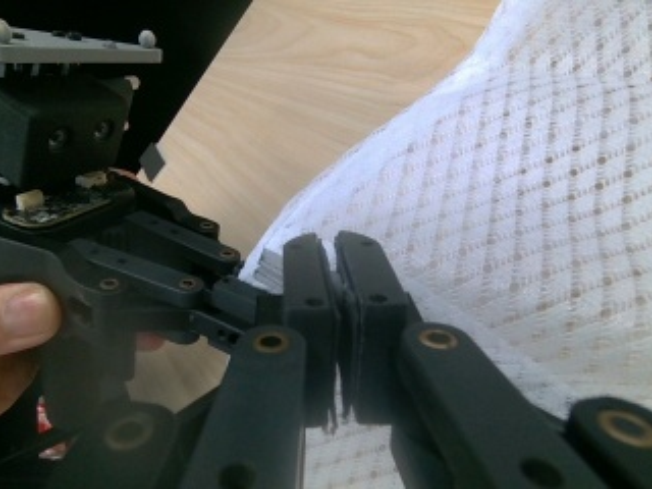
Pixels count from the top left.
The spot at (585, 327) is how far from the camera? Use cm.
~12.3 centimetres

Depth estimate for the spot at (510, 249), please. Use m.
~0.142 metres

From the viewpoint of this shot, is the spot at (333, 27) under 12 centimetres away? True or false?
false

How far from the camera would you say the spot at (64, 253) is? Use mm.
~123 millimetres

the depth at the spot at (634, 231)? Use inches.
~5.0 inches

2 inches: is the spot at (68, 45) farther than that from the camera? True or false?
true

